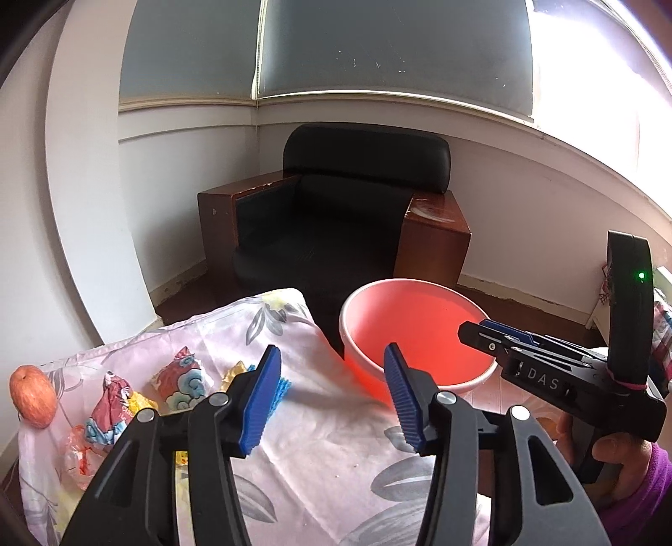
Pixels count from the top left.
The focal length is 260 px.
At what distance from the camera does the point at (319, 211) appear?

roughly 45.8 inches

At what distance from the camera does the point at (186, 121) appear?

roughly 36.0 inches

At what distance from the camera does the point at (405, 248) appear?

roughly 25.8 inches

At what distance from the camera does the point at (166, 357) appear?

roughly 11.2 inches

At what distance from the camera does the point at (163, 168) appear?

roughly 36.9 inches

